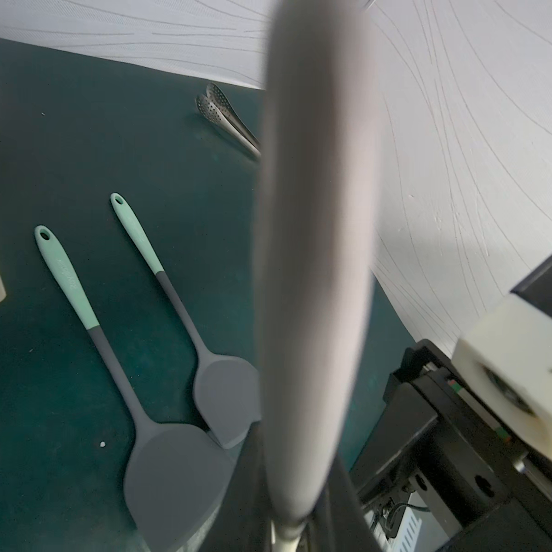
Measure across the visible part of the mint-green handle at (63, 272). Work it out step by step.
True size ≈ 11.4 cm
Endpoints: (39, 226), (92, 327)
Size in the image = √((92 − 39)² + (327 − 226)²) = 114 px
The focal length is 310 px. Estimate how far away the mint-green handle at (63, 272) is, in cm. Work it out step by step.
Distance from the camera = focal length × true size ÷ size in the image = 310 × 11.4 ÷ 114 = 31.0 cm
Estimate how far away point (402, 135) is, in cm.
68.3
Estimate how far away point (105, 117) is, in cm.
43.2
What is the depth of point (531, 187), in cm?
57.7
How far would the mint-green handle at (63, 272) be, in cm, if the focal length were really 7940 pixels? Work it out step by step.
Distance from the camera = focal length × true size ÷ size in the image = 7940 × 11.4 ÷ 114 = 794.0 cm
